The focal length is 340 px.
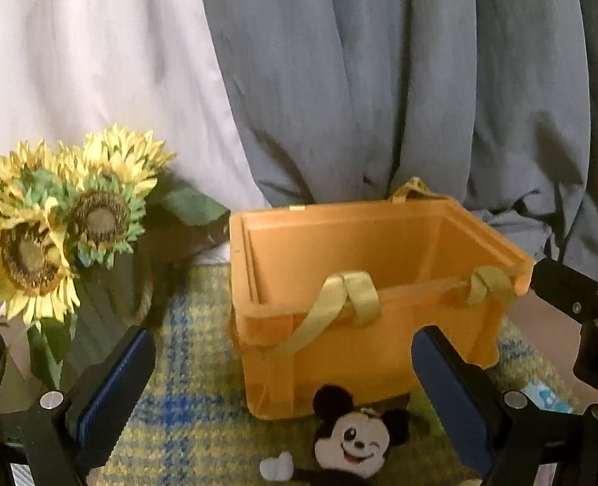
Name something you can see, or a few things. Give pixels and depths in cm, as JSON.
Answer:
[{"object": "orange bin", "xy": [376, 301], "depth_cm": 24.3}, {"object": "sunflower bouquet", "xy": [63, 223], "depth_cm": 18.9}, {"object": "yellow-and-blue plaid cloth", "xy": [186, 446], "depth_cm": 26.4}, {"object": "Mickey Mouse plush", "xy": [342, 463], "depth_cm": 22.0}]

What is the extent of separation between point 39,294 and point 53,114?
24.8 centimetres

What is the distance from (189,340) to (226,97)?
32.7 cm

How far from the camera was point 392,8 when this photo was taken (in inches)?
13.29

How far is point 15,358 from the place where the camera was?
17.4cm

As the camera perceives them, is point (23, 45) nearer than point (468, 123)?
Yes

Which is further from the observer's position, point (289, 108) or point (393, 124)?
point (393, 124)

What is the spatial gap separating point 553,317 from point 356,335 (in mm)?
379

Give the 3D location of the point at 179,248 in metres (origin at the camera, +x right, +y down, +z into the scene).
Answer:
(-0.163, 0.007, 0.449)

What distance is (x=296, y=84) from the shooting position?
35.7 centimetres

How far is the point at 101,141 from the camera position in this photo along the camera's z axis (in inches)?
10.99

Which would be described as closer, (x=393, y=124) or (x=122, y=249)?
(x=122, y=249)

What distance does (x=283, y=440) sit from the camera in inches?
10.94

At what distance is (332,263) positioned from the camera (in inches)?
16.94

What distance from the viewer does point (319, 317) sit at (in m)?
0.23

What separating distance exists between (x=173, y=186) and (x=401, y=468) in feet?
1.27

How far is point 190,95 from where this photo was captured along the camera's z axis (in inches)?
15.22

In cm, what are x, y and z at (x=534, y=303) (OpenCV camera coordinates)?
(38.1, 9.9, 45.2)
